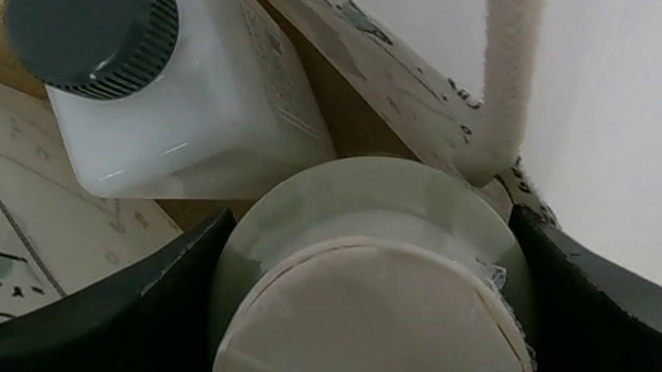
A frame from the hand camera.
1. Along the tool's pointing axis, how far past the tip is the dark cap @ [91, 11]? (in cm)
2.3
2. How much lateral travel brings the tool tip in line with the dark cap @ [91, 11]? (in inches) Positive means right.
-2.4
